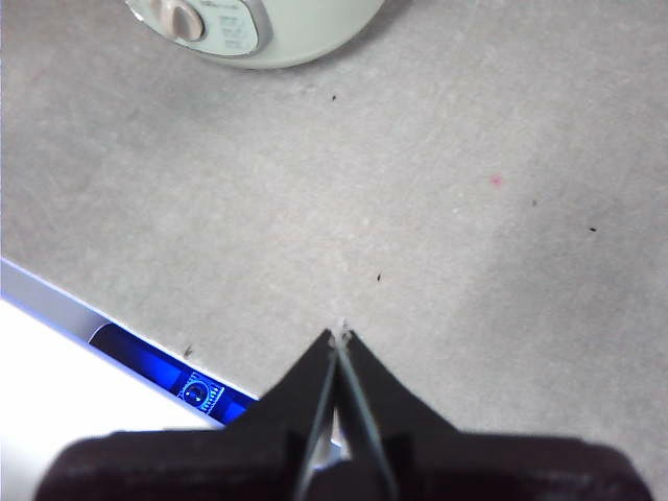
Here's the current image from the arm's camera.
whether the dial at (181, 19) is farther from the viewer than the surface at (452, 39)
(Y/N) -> N.
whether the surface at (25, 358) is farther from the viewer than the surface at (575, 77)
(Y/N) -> N.
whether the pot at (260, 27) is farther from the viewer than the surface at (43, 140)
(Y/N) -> N.
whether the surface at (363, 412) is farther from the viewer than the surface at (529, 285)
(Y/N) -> N.
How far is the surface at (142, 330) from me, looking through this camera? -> Roughly 37.6 centimeters.
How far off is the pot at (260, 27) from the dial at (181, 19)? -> My estimate is 5.5 centimeters.
